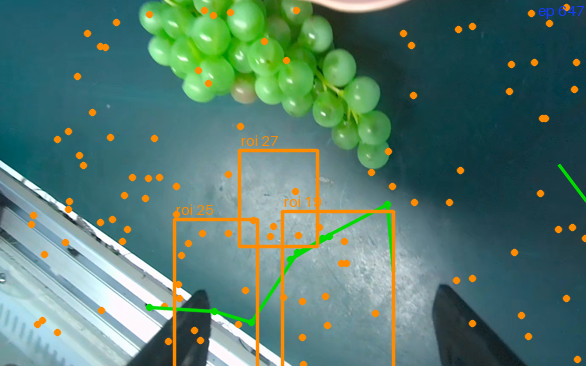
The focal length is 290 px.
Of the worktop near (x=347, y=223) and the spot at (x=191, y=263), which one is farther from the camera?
spot at (x=191, y=263)
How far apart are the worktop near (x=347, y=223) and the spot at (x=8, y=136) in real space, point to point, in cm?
31.9
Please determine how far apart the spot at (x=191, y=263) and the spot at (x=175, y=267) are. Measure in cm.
1.6
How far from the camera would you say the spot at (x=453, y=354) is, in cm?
9.2
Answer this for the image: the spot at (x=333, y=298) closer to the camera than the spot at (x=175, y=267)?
yes
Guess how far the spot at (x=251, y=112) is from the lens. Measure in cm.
20.3
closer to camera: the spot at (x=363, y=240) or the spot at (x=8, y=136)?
spot at (x=363, y=240)
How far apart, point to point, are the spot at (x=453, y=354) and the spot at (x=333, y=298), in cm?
11.6
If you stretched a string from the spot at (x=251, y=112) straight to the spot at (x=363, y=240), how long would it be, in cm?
11.2
